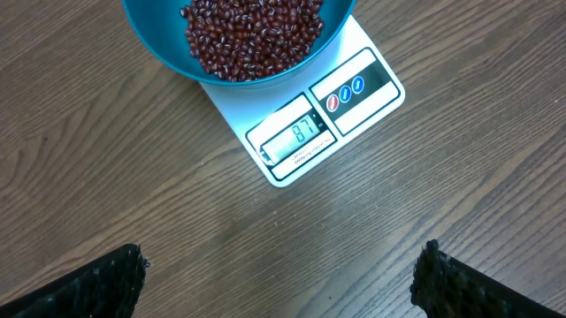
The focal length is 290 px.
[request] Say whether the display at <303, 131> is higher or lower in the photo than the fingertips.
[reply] higher
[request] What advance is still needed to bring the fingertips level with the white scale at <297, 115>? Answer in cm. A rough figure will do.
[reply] 19 cm
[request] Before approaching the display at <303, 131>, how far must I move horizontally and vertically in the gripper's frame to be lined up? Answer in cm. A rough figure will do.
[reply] 2 cm to the right, 2 cm down
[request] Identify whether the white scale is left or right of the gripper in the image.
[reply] right
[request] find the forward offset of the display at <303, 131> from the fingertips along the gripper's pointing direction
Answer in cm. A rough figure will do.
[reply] 18 cm
